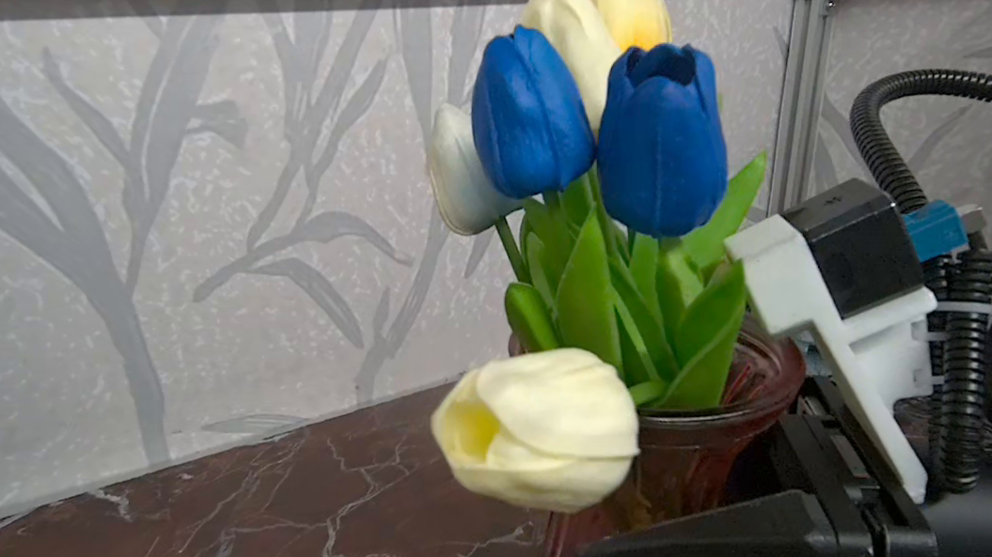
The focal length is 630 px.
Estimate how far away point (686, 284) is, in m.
0.191
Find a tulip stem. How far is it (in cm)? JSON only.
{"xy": [524, 279], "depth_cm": 21.1}
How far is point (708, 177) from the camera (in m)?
0.159
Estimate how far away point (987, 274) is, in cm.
18.2
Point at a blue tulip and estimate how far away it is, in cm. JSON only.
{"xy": [661, 154], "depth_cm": 15.7}
